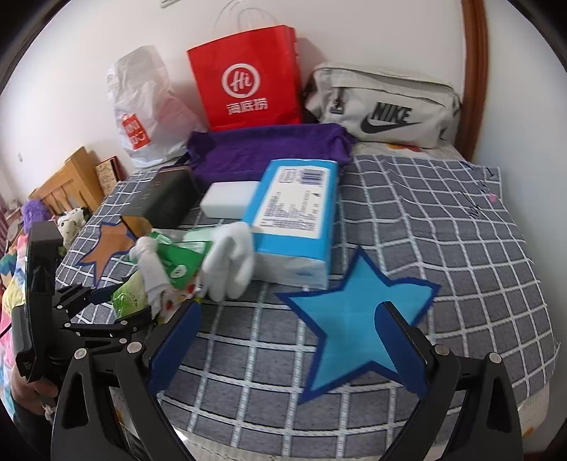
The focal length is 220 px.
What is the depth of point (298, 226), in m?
0.199
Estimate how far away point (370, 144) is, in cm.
41.8
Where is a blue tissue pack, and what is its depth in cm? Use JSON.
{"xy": [290, 212], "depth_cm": 21.2}
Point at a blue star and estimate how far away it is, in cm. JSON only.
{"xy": [339, 314], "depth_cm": 19.3}
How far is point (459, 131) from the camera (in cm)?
44.8
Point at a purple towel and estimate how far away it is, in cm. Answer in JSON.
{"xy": [241, 154], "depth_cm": 43.2}
